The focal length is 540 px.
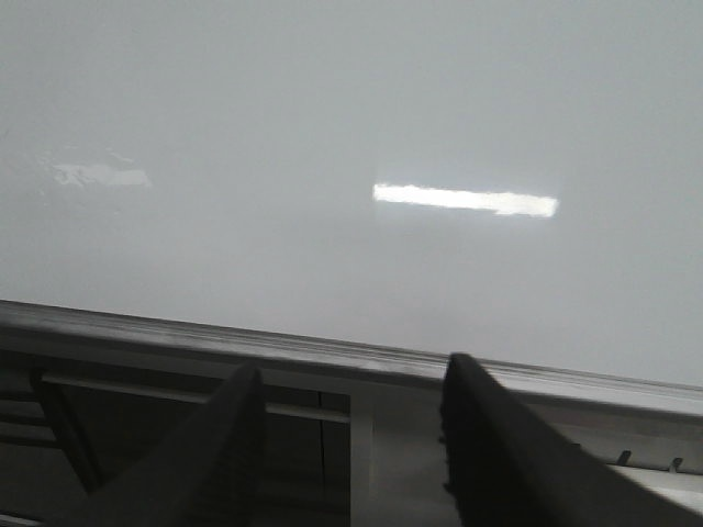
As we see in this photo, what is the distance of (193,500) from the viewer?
0.067 metres

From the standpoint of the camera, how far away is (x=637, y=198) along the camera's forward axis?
0.333 meters

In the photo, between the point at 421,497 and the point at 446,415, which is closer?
the point at 446,415

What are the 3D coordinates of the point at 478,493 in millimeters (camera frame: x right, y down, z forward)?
(21, 42, 93)

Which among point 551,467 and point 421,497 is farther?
point 421,497

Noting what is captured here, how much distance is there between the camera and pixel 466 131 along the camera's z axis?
0.345 m

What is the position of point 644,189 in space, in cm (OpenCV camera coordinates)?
(17.6, -3.8, 33.2)

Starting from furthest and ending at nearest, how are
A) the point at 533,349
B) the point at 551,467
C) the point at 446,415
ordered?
the point at 533,349, the point at 446,415, the point at 551,467

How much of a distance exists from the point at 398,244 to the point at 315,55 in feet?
0.447

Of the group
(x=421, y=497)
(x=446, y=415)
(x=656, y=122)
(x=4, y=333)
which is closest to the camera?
(x=446, y=415)

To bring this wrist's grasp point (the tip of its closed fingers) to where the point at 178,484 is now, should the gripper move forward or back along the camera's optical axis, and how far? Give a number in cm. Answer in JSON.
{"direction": "back", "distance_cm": 4.7}

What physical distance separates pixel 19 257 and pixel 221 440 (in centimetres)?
40.1

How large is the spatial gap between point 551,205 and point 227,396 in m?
0.293

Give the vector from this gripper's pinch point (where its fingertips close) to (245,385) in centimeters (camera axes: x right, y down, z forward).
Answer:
(-2.1, -0.7, -1.9)

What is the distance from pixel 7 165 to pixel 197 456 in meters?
0.415

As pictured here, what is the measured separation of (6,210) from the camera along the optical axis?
1.335ft

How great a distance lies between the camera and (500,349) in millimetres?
362

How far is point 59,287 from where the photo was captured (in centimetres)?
40.4

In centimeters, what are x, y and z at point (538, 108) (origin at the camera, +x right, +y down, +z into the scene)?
(11.4, -9.0, 33.6)

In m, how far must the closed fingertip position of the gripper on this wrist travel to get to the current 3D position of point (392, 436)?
0.374

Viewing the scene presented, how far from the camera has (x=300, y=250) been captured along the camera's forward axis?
0.373 metres

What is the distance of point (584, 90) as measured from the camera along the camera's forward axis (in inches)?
12.99

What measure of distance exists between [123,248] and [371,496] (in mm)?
332

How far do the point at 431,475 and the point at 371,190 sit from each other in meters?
0.288

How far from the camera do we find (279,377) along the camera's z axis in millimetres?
407

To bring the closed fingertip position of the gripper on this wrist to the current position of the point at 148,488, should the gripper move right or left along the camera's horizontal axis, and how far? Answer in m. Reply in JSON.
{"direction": "left", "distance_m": 0.027}
